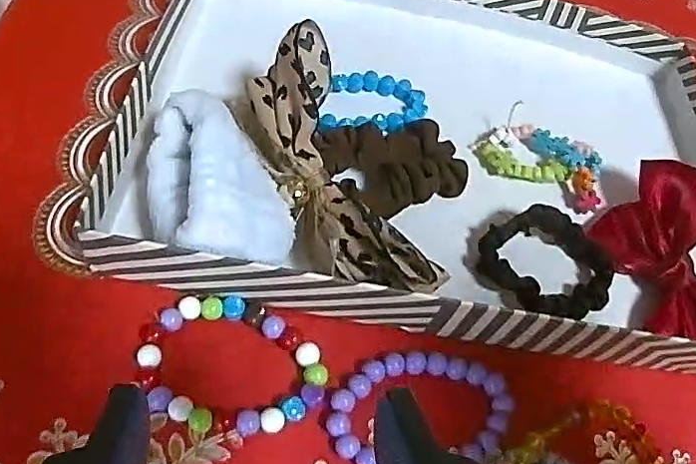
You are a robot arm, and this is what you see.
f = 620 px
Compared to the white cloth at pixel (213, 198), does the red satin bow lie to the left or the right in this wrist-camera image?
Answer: right
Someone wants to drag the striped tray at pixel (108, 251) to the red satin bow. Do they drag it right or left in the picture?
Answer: right
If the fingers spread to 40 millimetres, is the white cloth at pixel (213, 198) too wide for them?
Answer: yes
